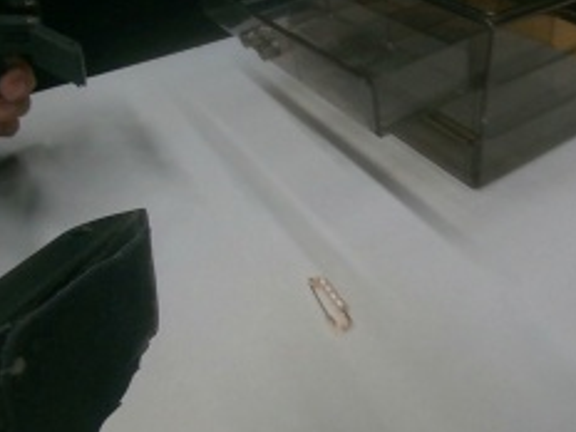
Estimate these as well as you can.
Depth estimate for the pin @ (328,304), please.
27.5 cm, roughly.
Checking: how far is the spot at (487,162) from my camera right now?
The depth is 31.0 cm.
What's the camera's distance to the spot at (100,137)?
Estimated at 43.6 cm.
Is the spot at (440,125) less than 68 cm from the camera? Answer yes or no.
Yes
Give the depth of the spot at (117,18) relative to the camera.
The spot at (117,18) sits about 57.0 cm away.
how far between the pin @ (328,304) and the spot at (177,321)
Approximately 7.7 cm.
